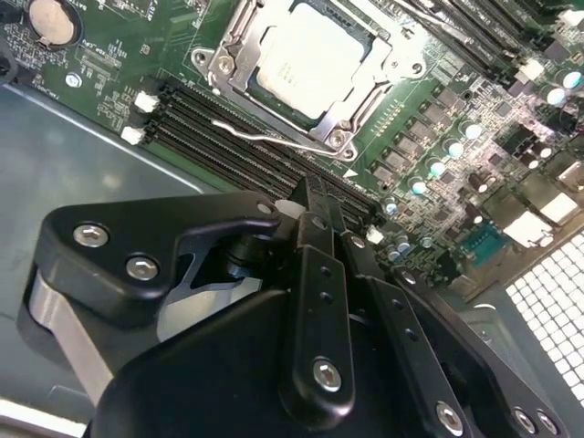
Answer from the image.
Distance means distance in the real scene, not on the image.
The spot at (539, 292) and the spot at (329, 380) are 18.4 cm apart.
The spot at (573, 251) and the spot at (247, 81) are 19.1 cm apart.
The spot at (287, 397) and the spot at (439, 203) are 19.3 cm apart.
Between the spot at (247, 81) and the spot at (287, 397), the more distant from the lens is the spot at (247, 81).
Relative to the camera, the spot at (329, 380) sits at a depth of 6.2 cm.
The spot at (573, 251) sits 18.8 cm from the camera.
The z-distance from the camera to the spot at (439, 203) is 22.5 cm.
